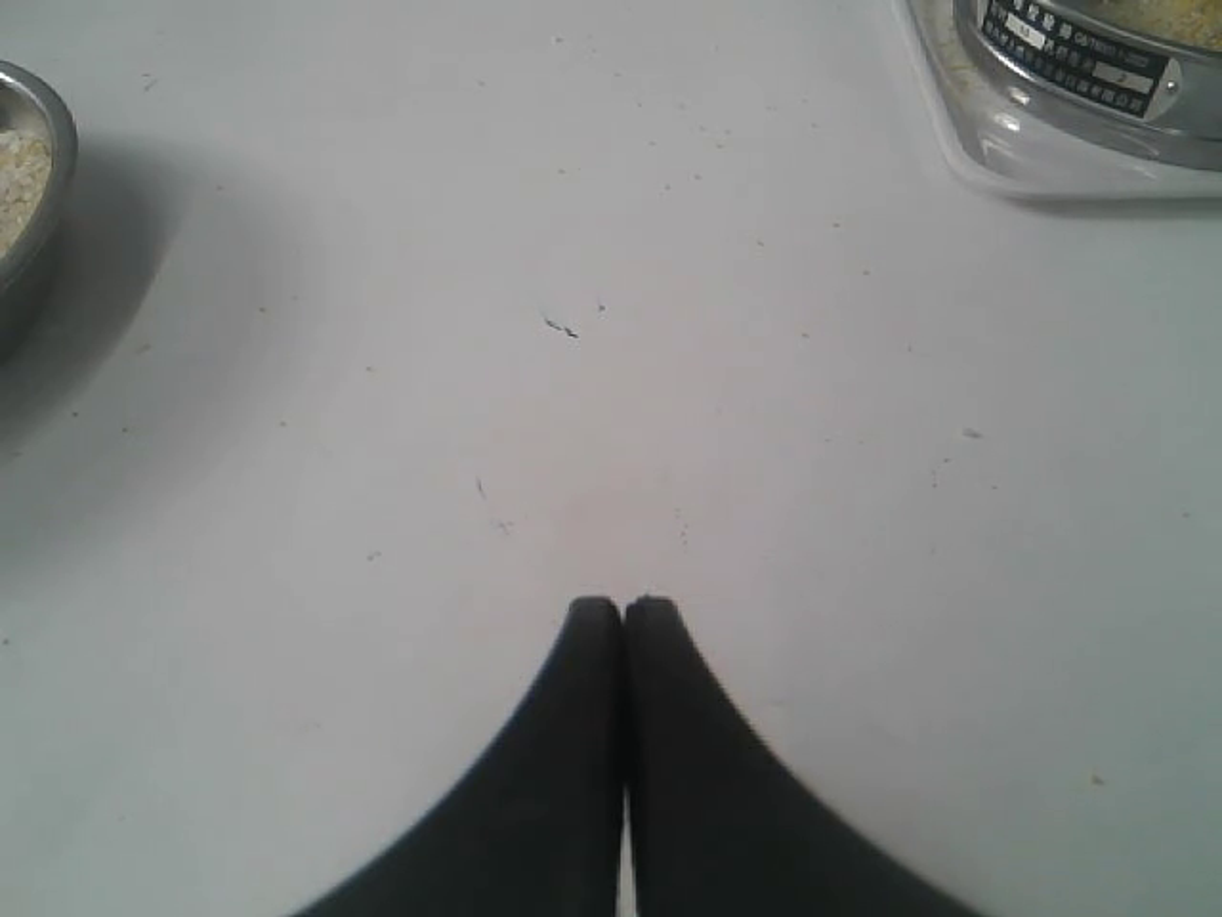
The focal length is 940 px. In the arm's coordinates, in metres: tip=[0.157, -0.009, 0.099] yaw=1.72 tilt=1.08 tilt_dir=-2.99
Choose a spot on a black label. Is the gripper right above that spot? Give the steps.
Black label: at (1079, 48)
Where the gripper would land: (612, 899)
Gap right in the picture: about 0.170 m
Gap up in the picture: about 0.278 m
Picture right, in the arm's axes = (cos(yaw), sin(yaw)) = (cos(1.72), sin(1.72)) = (-0.149, 0.989)
Picture up, in the arm's axes = (-sin(yaw), cos(yaw)) = (-0.989, -0.149)
Move = gap right * picture right + gap up * picture up = 0.170 * (-0.149, 0.989) + 0.278 * (-0.989, -0.149) = (-0.300, 0.127) m
New position = tip + move = (0.157, -0.009) + (-0.300, 0.127) = (-0.143, 0.118) m
Distance to move = sqrt((-0.300)^2 + 0.127^2) = 0.326 m
Lined up (within 0.02 m)? 0.326 >= 0.02, so no
